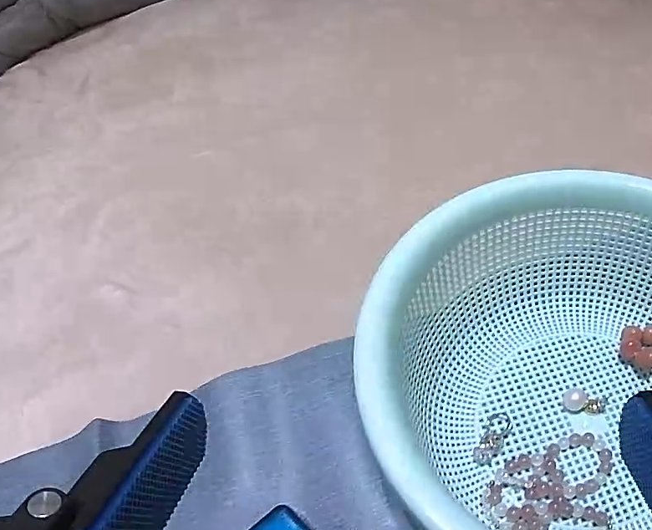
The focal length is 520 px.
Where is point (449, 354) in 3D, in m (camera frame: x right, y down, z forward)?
(0.062, 0.046, 0.253)

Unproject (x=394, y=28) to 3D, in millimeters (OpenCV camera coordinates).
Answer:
(79, -296, 595)

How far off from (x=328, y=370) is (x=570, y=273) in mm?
140

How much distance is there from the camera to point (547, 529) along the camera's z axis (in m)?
0.18

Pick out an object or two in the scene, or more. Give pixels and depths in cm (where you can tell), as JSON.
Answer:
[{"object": "grey-blue cloth", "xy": [287, 402], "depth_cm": 25.7}, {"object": "pink bead bracelet", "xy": [550, 494]}, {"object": "pale green mesh basket", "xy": [579, 193]}, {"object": "pearl pendant", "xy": [579, 400], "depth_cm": 22.5}]

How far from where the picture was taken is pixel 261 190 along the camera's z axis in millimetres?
396

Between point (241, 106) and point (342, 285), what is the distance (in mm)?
281

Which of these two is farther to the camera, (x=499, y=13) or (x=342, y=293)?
(x=499, y=13)

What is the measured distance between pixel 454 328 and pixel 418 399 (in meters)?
0.05

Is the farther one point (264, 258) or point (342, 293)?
point (264, 258)

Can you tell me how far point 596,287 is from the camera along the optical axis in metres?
0.26

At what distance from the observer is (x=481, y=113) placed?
42.0 cm

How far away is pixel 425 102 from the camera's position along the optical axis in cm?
44.8

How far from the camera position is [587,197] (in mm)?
235

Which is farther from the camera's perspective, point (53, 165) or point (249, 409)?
point (53, 165)

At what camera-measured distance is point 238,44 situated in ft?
2.13

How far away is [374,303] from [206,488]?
0.13 meters

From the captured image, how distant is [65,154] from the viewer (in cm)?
53.0
